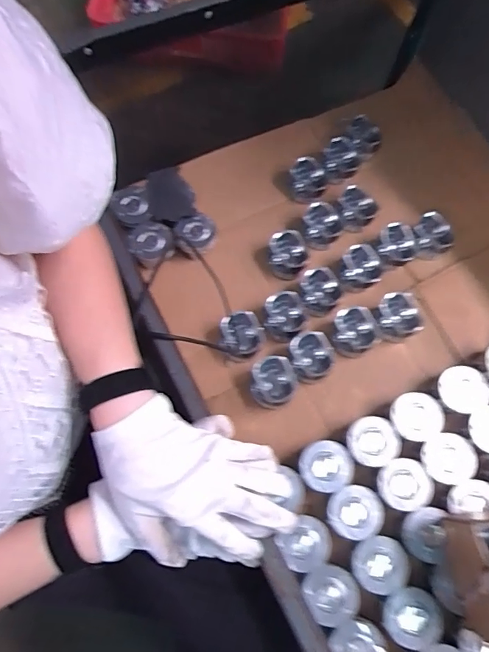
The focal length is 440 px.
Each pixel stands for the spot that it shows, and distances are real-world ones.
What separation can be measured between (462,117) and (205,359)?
2.264 feet

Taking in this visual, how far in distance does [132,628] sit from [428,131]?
121.6cm

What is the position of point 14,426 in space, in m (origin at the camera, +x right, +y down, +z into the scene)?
(-0.164, 0.072, 0.311)

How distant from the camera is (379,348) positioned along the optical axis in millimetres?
778

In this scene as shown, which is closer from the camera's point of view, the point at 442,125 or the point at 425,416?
the point at 425,416

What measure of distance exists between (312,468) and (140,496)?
1.236 feet

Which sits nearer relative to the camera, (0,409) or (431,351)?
(0,409)

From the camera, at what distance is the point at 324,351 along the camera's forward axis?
2.404 feet

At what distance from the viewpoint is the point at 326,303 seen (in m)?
0.779

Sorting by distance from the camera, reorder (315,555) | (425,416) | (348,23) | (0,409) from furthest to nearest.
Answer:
1. (348,23)
2. (425,416)
3. (315,555)
4. (0,409)

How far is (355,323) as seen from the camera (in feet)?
2.480

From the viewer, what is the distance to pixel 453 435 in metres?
0.687

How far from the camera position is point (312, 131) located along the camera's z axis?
0.904 meters

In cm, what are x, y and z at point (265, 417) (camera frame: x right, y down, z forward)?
(3.5, 15.1, 71.9)

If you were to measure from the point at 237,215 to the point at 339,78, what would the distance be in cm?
85.6

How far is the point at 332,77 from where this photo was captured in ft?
4.665

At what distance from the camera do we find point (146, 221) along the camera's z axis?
30.83 inches

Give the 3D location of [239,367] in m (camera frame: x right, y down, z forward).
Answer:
(-0.008, 0.072, 0.744)

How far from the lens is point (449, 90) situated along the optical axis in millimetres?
870

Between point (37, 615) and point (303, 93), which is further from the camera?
point (303, 93)

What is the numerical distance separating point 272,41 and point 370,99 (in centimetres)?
52.3

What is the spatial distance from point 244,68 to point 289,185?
799 millimetres

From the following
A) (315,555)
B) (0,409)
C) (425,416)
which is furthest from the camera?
(425,416)
